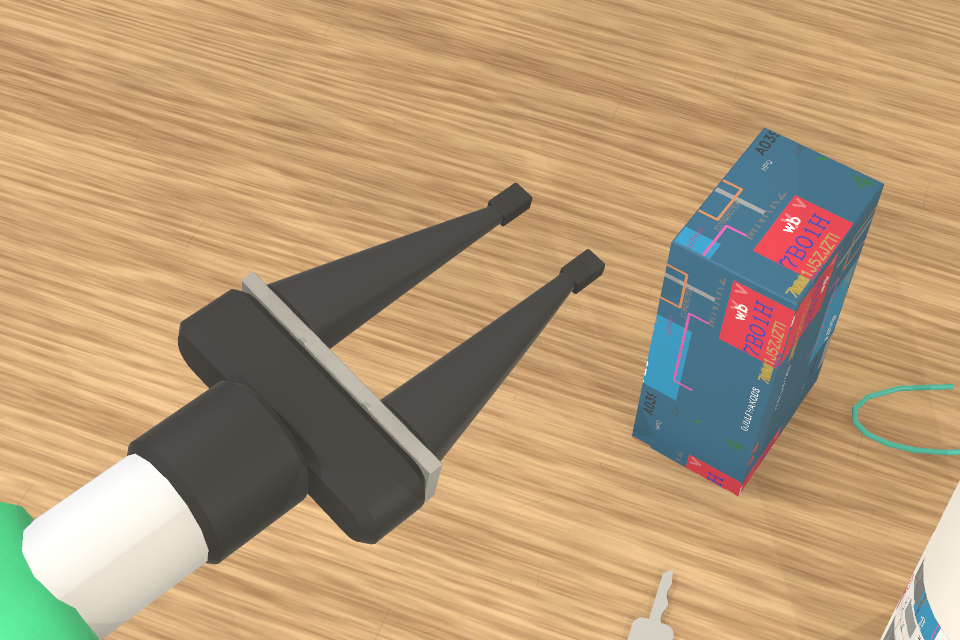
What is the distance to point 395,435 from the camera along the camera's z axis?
1.834ft

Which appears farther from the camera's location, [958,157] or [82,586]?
[958,157]

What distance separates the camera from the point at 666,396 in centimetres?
80.3

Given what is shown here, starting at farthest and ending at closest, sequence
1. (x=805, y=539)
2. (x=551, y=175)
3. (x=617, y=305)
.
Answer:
(x=551, y=175) > (x=617, y=305) > (x=805, y=539)

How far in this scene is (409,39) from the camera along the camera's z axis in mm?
1031

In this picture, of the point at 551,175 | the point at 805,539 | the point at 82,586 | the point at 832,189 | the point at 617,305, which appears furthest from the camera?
the point at 551,175

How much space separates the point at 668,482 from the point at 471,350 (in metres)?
0.272

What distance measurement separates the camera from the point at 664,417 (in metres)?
0.816

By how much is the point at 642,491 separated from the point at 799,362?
10.5 centimetres

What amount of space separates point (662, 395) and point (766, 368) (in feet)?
0.244

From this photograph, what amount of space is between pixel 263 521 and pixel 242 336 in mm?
68

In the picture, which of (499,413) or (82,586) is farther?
(499,413)

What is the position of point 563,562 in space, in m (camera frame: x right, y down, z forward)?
(0.041, 0.119, 0.796)

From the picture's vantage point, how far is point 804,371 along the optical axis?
0.817 m

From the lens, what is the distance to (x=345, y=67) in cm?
101.2

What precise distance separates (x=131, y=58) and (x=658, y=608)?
486mm

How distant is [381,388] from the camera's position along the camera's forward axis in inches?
33.78

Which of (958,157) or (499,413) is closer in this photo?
(499,413)

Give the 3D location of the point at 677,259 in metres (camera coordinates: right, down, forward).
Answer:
(0.089, -0.027, 0.730)

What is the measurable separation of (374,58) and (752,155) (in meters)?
0.335

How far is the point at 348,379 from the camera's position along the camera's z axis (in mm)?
568

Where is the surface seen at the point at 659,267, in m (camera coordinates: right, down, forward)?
(0.102, -0.030, 0.920)

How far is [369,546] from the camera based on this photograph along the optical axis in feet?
2.616
